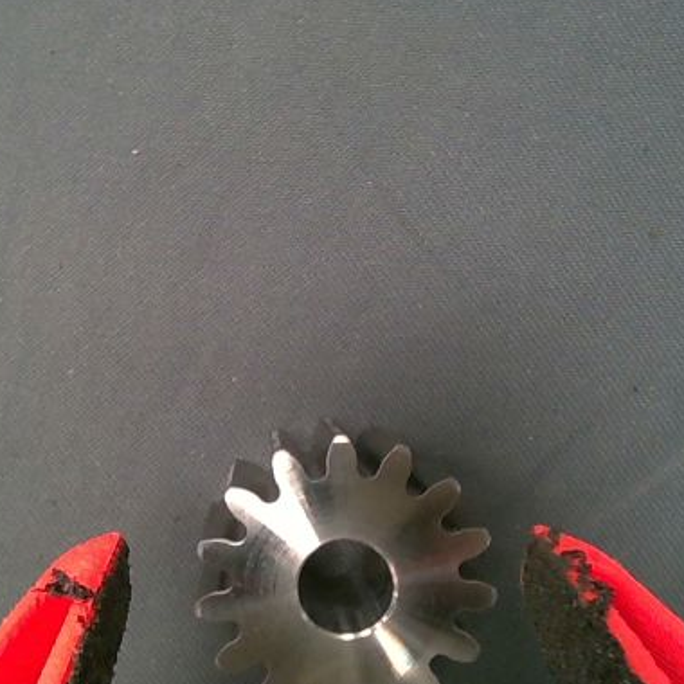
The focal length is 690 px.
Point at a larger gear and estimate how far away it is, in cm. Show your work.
Position in the image: (342, 591)
Endpoints: (224, 582), (479, 582)
Size in pixels = 479 − 224 = 255 px
Real size ≈ 3.9 cm
Distance = focal length × real size / size in pixels = 690 × 3.9 / 255 = 10.6 cm
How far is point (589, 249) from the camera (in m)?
0.14
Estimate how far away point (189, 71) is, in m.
0.14
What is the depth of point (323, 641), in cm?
10.2
